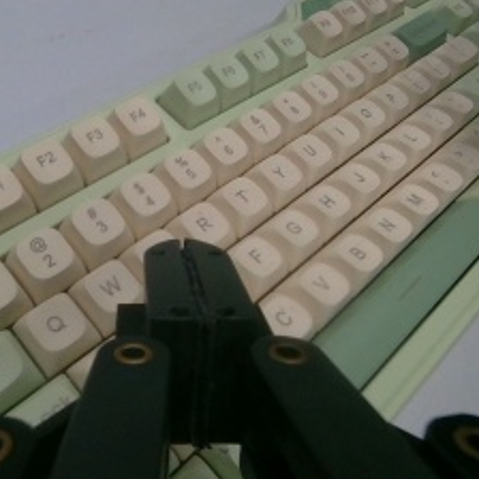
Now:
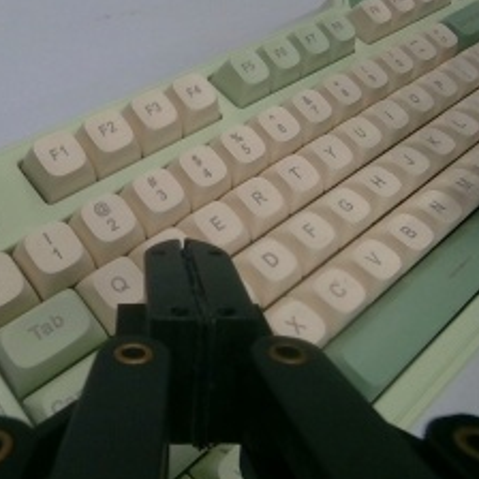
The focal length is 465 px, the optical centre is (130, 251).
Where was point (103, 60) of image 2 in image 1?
[57, 82]
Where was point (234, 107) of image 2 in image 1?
[181, 129]
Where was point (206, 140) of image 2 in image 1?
[151, 165]
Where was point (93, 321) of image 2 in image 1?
[27, 364]
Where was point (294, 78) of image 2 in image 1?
[243, 96]
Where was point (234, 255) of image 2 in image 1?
hidden
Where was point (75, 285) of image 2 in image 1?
[12, 325]
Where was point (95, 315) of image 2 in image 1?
[30, 356]
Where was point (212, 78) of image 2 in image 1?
[159, 99]
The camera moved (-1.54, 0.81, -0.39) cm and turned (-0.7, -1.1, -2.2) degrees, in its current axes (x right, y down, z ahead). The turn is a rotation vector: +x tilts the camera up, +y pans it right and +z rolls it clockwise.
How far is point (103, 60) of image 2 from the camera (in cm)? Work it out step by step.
Match in image 1: (57, 82)
Lens distortion: small
With the camera's turn undone = (57, 82) rotated by (0.7, 1.1, 2.2) degrees = (72, 73)
Parallax in x = 72 - 103 = -31 px
Pixels from centre = 72 - 130 = -58 px
Depth = (focal length × move right - pixels from centre × move ahead) / parallax = (465 × (-1.54) - (-58) × (-0.39)) / (-31) = (-716.1 - 22.62) / (-31) = -738.72 / (-31) = 23.8 cm
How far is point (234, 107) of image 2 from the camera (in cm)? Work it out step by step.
Match in image 1: (181, 129)
Lens distortion: small
With the camera's turn undone = (181, 129) rotated by (0.7, 1.1, 2.2) degrees = (195, 125)
Parallax in x = 195 - 234 = -39 px
Pixels from centre = 195 - 130 = 65 px
Depth = (focal length × move right - pixels from centre × move ahead) / parallax = (465 × (-1.54) - 65 × (-0.39)) / (-39) = (-716.1 - (-25.35)) / (-39) = -690.75 / (-39) = 17.7 cm
